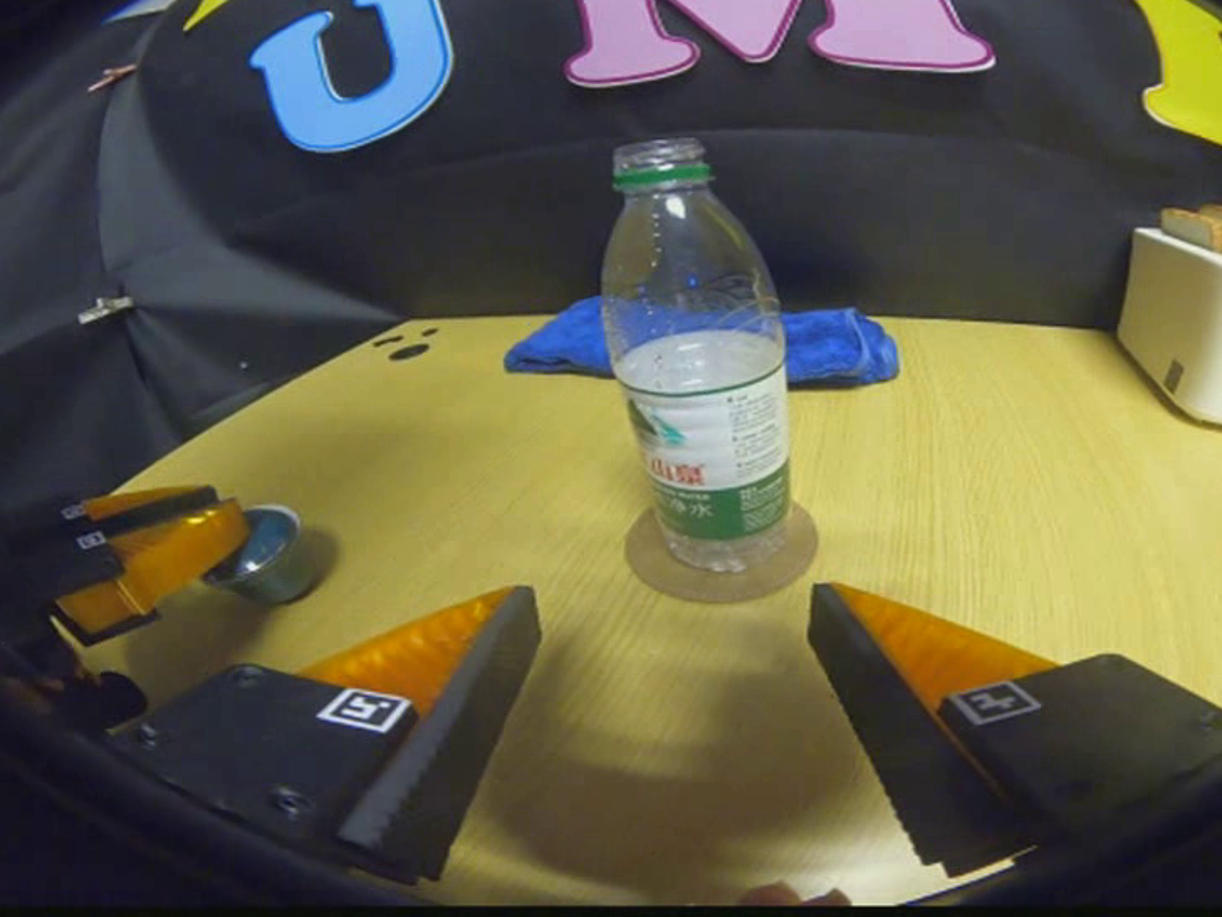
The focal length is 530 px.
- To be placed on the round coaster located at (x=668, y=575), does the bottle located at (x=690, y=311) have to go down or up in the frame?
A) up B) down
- B
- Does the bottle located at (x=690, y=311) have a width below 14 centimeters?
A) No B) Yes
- B
